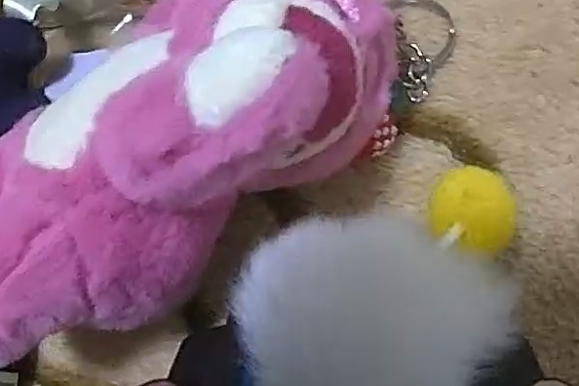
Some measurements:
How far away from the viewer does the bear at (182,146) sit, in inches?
~3.5 in
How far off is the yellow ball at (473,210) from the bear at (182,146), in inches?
~1.9 in
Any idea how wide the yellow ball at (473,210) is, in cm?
~1.7 cm
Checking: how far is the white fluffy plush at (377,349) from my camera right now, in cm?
~8.7 cm
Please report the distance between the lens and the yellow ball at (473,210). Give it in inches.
~3.9 in
